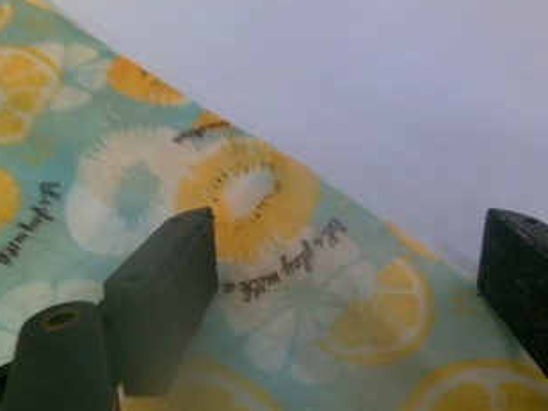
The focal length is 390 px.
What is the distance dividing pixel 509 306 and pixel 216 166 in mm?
91

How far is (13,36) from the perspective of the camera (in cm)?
16.9

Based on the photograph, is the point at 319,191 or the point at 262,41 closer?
the point at 319,191

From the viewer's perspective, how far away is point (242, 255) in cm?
11.0

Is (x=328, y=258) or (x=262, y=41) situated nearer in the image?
(x=328, y=258)

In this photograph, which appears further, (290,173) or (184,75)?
(184,75)

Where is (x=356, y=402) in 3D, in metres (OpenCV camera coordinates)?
(0.019, 0.046, 0.087)

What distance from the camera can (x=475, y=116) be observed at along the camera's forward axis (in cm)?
13.9

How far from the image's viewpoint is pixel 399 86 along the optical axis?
15.0 cm

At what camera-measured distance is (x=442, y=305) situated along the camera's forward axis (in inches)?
3.83

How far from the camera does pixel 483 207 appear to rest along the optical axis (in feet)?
0.39

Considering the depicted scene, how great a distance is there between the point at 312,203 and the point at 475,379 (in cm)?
6.3

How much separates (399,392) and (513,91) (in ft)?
0.40

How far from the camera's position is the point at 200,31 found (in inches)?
7.05

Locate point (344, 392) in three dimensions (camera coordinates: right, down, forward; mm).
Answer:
(16, 44, 88)

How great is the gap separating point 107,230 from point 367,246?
3.01 inches

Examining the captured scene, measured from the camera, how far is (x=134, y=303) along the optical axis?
0.209ft

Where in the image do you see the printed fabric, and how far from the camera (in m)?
(43, 173), 0.133 m
